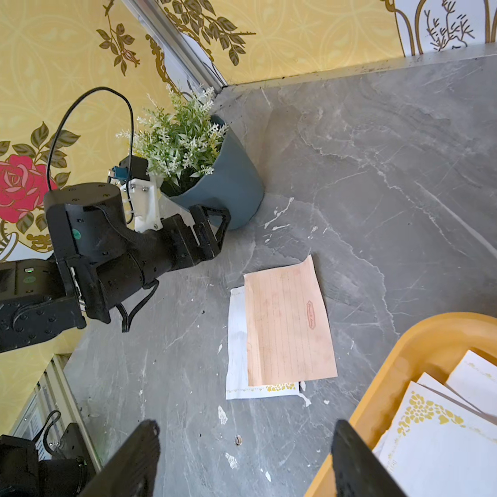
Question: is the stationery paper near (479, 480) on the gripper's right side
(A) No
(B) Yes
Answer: B

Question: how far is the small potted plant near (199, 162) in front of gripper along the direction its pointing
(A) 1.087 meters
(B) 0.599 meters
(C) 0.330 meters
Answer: C

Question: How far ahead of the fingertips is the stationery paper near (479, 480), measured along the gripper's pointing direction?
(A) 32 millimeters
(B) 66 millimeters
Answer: B

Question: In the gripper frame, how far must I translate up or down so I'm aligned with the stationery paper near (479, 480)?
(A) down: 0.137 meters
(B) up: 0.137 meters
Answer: A

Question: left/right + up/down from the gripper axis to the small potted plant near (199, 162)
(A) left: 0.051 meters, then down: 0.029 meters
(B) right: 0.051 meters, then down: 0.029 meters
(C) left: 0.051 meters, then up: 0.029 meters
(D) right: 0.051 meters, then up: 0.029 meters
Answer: C

